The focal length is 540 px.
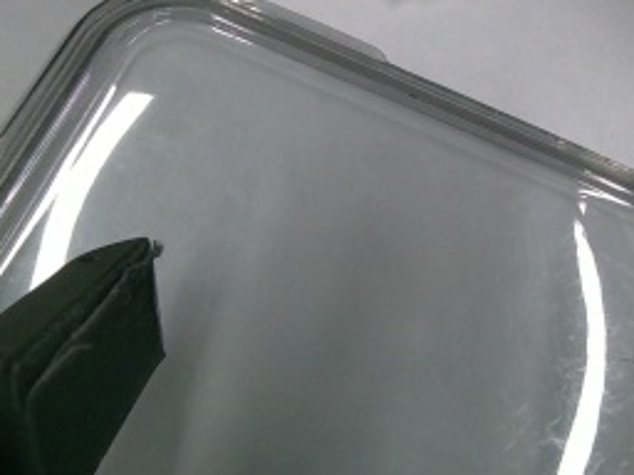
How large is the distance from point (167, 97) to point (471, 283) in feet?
0.310

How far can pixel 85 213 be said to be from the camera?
12.8cm

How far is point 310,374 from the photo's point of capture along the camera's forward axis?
127 millimetres

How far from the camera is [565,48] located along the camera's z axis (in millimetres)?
183

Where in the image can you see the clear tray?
[320, 45]

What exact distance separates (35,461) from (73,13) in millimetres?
123

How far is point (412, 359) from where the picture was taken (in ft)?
0.437

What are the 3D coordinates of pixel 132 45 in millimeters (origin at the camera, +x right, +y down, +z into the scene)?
(-49, -51, 144)

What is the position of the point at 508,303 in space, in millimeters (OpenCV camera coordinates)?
(53, 18, 145)

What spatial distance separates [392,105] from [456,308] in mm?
62

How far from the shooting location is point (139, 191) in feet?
0.433

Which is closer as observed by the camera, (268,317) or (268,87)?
(268,317)

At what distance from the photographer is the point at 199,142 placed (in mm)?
140

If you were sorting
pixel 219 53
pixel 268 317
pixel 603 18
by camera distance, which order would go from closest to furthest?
pixel 268 317, pixel 219 53, pixel 603 18

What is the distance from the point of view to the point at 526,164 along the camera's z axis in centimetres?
16.1

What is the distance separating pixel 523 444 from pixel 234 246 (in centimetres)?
8.8

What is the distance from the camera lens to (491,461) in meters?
0.129

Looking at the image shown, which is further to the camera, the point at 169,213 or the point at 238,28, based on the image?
the point at 238,28
